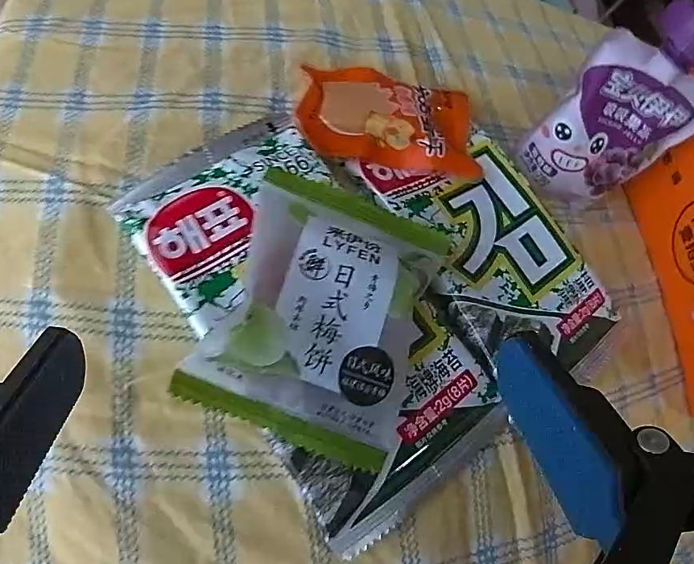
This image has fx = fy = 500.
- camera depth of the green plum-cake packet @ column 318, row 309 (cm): 14.0
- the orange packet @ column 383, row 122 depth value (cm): 18.9
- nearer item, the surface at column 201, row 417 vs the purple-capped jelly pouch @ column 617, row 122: surface at column 201, row 417
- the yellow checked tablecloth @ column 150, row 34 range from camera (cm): 19.3
